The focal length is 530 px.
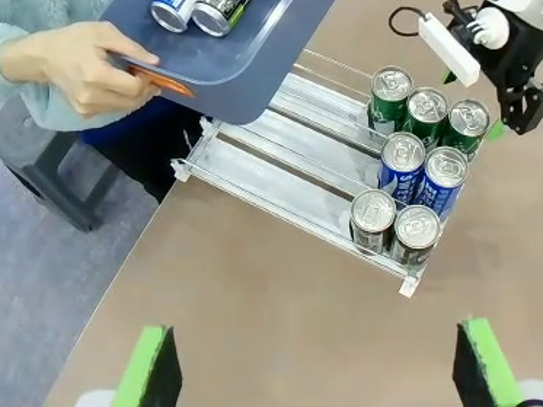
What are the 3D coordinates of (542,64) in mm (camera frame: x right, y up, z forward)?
(437, 223, 751)

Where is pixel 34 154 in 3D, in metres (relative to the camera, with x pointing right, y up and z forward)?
(-0.687, 0.131, 1.408)

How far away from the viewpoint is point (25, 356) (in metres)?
1.627

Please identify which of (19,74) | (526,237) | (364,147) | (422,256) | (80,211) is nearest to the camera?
(19,74)

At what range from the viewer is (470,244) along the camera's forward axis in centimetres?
67.5

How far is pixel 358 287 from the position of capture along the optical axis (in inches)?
26.78

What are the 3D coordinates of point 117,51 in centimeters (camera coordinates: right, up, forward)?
(-15.5, 14.8, 49.2)

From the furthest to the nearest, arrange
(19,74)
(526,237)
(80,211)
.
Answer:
(80,211) > (526,237) > (19,74)

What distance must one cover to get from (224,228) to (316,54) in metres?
0.314

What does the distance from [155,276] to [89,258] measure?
3.616 ft

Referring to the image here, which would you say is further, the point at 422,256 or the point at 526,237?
the point at 526,237

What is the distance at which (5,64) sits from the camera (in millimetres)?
499

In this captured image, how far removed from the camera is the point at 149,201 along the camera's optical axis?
5.809ft

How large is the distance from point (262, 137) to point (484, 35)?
0.399 m

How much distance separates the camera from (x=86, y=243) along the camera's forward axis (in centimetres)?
174.5

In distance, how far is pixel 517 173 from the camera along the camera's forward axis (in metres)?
0.698

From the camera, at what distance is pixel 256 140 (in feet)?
2.525

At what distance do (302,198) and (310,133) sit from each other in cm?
10.2

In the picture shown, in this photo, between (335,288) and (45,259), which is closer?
(335,288)

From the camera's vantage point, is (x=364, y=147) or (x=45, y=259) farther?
(x=45, y=259)

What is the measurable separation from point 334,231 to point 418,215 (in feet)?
0.515

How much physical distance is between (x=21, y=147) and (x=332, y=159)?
1.078 metres

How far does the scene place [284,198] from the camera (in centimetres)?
73.2
